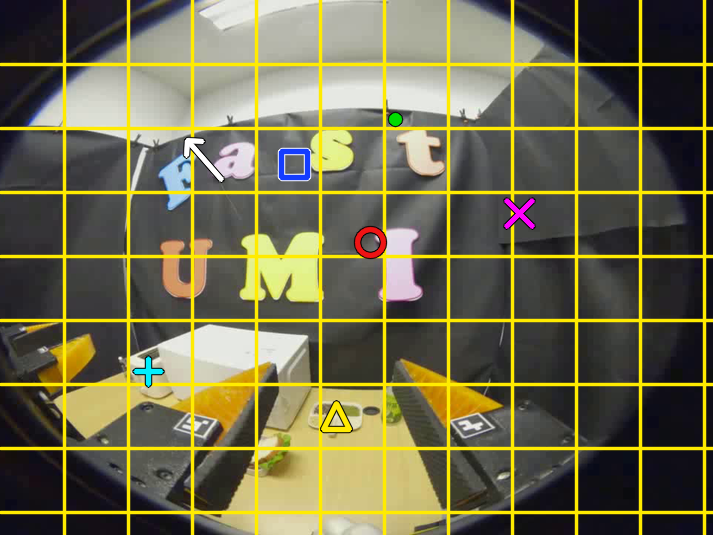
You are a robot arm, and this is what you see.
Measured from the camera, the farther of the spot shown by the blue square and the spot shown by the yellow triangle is the spot shown by the blue square.
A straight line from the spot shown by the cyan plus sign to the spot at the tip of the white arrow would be 1408 mm long.
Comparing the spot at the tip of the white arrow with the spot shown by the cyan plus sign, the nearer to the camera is the spot shown by the cyan plus sign.
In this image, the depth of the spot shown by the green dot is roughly 954 mm.
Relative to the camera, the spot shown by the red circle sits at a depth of 941 mm.
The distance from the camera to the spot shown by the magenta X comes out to 716 mm.
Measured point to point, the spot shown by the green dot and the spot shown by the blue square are 567 mm apart.
